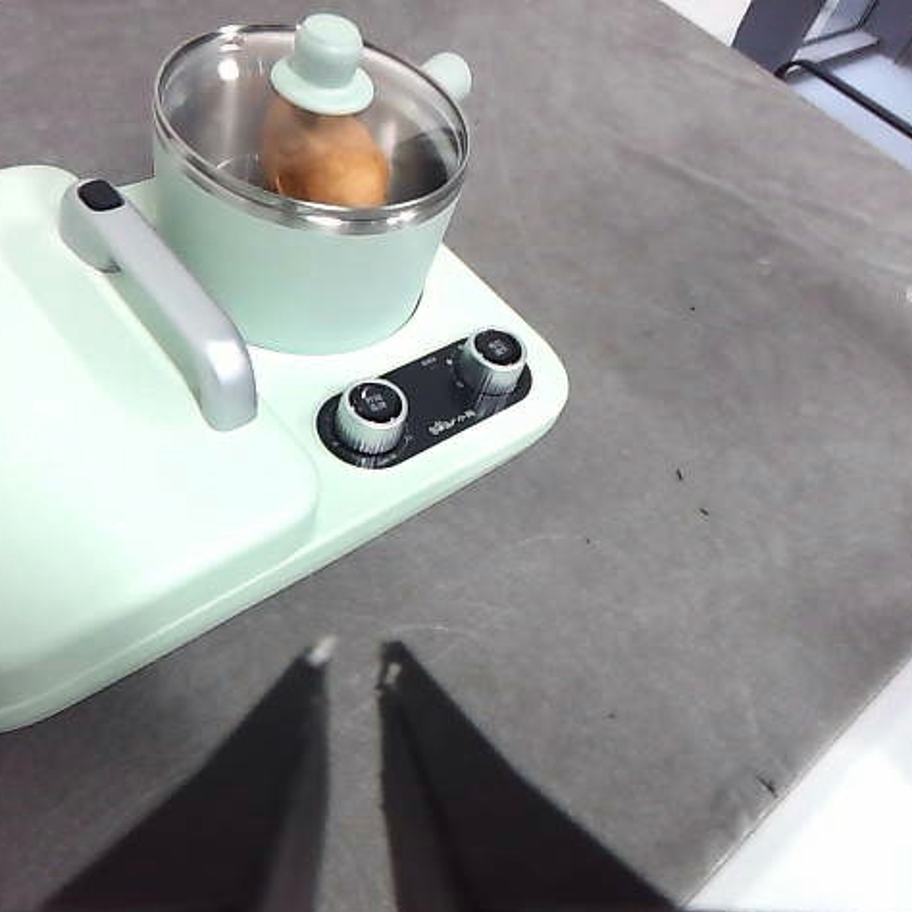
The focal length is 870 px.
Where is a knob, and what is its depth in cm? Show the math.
Location: (372, 408)
Edge pixels: (371, 380), (371, 455)
Size in pixels = 455 - 380 = 75 px
Actual size ≈ 3.8 cm
Depth = focal length × actual size / size in pixels = 870 × 3.8 / 75 = 44.1 cm
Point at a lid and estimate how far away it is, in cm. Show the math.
Location: (222, 85)
Edge pixels: (157, 94), (467, 144)
Size in pixels = √((467 - 157)² + (144 - 94)²) = 314 px
Actual size ≈ 15.8 cm
Depth = focal length × actual size / size in pixels = 870 × 15.8 / 314 = 43.8 cm
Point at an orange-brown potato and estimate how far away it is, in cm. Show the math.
Location: (322, 158)
Edge pixels: (263, 141), (388, 173)
Size in pixels = √((388 - 263)² + (173 - 141)²) = 129 px
Actual size ≈ 6.5 cm
Depth = focal length × actual size / size in pixels = 870 × 6.5 / 129 = 43.8 cm
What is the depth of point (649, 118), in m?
0.79
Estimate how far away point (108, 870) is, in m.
0.07
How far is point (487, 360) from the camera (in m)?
0.46
